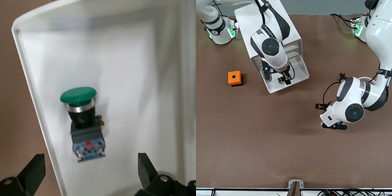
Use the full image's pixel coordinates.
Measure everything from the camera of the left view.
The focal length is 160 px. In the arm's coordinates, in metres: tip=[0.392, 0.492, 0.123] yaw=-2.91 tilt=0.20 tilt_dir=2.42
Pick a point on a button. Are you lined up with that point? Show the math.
Button: at (82, 118)
Spot straight below the gripper: (90, 144)
Offset right in the image: about -0.007 m
Offset up in the image: about 0.027 m
Image right, in the arm's axes = (cos(yaw), sin(yaw)) = (cos(-2.91), sin(-2.91)) = (-0.973, -0.230)
Image up, in the arm's axes = (-sin(yaw), cos(yaw)) = (0.230, -0.973)
Move = offset right * image right + offset up * image up = -0.007 * (-0.973, -0.230) + 0.027 * (0.230, -0.973) = (0.013, -0.025) m
Target = tip + move = (0.392, 0.492) + (0.013, -0.025) = (0.405, 0.467) m
Length of the move = sqrt(0.013^2 + (-0.025)^2) = 0.028 m
Lined up (within 0.02 m)? 0.028 >= 0.02, so no
